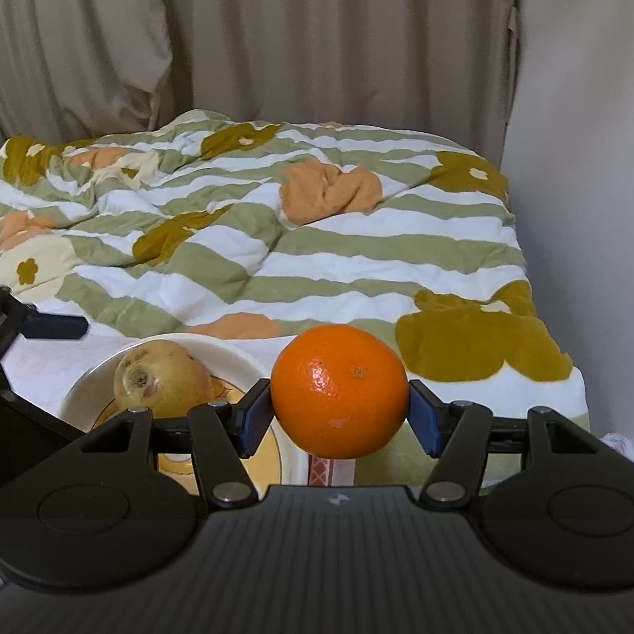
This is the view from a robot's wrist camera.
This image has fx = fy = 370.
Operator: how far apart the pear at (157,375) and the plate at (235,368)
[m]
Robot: 0.064 m
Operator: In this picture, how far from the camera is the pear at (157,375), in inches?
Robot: 8.1 in
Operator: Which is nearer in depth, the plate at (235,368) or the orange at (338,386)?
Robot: The orange
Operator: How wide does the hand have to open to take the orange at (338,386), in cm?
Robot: 4.9 cm
